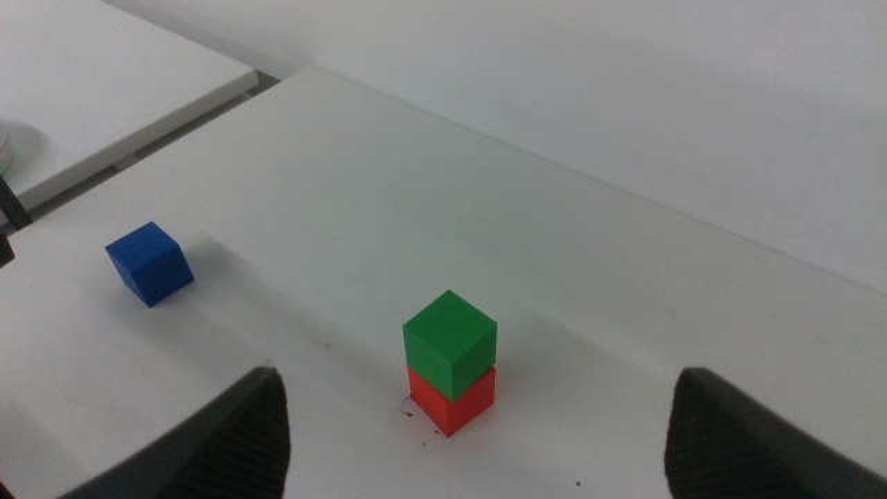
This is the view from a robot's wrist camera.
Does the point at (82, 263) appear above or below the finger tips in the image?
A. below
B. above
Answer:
B
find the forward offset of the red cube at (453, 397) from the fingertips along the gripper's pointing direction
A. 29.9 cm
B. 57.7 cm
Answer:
A
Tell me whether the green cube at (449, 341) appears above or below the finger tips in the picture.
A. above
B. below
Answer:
A
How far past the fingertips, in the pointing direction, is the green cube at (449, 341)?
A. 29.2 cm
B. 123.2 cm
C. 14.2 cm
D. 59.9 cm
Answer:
A
